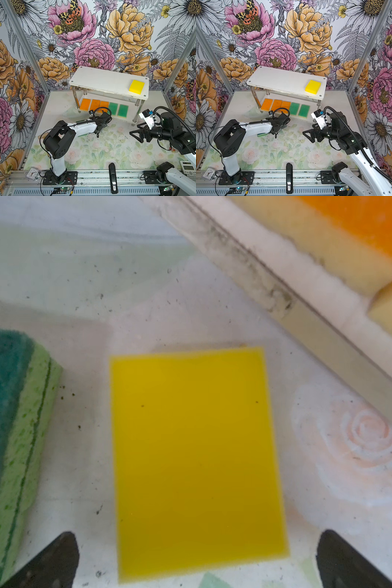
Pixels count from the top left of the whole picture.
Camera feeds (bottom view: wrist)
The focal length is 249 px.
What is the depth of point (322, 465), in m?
0.140
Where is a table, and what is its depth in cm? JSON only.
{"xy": [390, 537], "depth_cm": 13.9}
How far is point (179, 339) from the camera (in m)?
0.141
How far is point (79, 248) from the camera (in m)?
0.142
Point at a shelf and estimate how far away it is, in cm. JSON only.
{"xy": [334, 319], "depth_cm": 8.0}
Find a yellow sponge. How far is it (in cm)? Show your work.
Location: (195, 460)
Opposite edges: (114, 470), (276, 453)
Size in pixels = sqrt((276 - 114)**2 + (470 - 453)**2) = 163 px
Real size ~ 6.8 cm
Depth = focal length * real size / size in pixels = 249 * 6.8 / 163 = 10.4 cm
